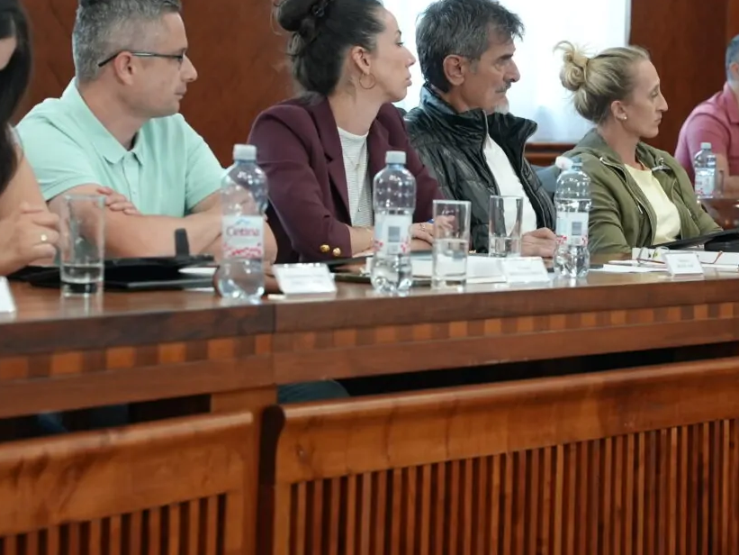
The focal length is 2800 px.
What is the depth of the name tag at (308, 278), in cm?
427.0
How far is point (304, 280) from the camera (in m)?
4.249
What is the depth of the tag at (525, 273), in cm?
478.0
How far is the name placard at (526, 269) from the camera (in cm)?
478.0
